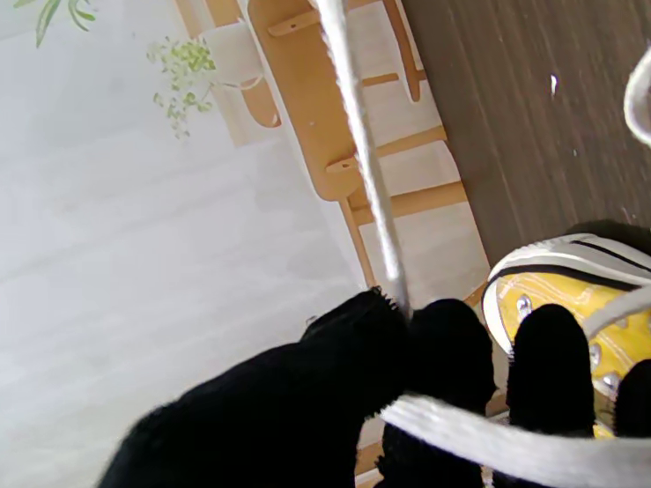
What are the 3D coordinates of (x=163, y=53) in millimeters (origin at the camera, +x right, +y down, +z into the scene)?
(-110, -132, 371)

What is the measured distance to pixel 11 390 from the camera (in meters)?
0.40

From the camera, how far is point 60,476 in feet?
1.30

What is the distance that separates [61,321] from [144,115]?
0.16 meters

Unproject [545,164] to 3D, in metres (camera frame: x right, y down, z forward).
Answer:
(0.098, -0.036, 0.205)

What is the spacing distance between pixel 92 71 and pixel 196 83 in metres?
0.07

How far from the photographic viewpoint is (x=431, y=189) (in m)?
0.36

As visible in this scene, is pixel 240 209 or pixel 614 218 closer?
pixel 614 218

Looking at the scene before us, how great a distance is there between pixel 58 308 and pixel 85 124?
0.14 meters

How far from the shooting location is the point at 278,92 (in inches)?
14.40

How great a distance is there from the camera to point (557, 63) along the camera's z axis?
169 mm

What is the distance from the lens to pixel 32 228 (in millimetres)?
387

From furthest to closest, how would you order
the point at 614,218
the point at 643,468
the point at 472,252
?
the point at 472,252 → the point at 614,218 → the point at 643,468

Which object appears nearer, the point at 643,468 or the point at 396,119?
the point at 643,468

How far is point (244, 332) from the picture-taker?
14.81 inches

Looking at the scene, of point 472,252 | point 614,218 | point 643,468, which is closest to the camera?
point 643,468

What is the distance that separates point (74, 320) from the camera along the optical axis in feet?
1.27

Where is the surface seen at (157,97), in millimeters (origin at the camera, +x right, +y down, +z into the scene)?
(-115, -102, 372)

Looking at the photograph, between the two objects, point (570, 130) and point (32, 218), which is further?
point (32, 218)

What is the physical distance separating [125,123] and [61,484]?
0.925 ft

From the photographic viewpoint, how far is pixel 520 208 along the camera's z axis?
253 millimetres

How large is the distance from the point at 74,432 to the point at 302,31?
1.143 feet
